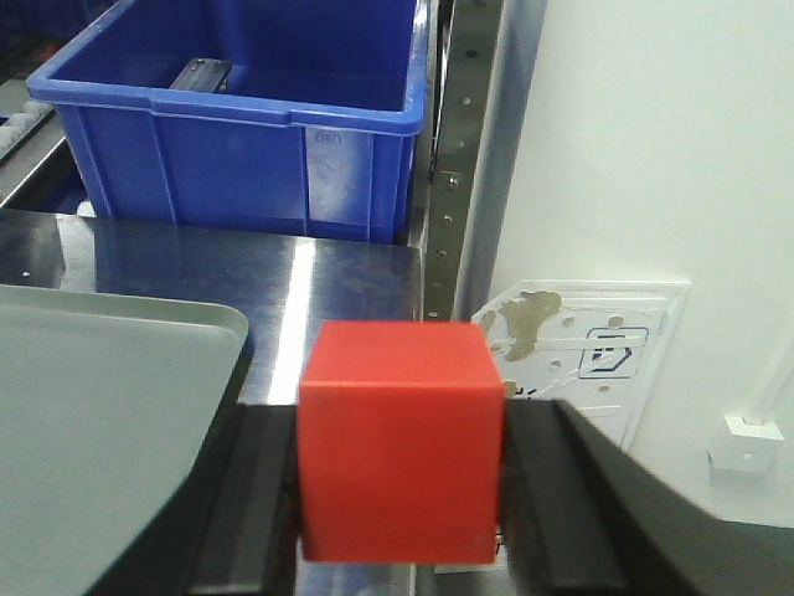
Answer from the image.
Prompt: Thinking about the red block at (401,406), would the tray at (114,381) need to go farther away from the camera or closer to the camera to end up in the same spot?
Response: closer

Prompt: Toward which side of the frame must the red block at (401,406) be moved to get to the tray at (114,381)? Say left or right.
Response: left

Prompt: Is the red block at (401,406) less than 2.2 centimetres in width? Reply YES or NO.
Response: NO

